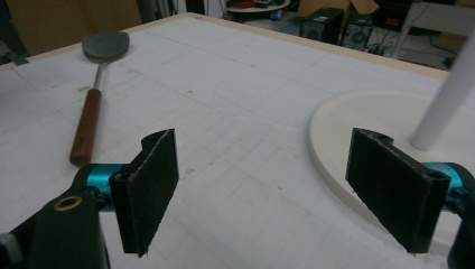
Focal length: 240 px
gripper aperture needed for the handle @ x=83, y=144 (cm)?
About 1.9 cm

Tell me the distance from the viewpoint to the handle @ x=83, y=144. Measure in cm.
About 23.8 cm

What's the depth to the white pole @ x=454, y=92 (cm)?
About 18.7 cm

Estimate how far the white pole @ x=454, y=92 lies from the handle @ x=83, y=144 in the physical scene. Measure in cm.
About 32.7 cm

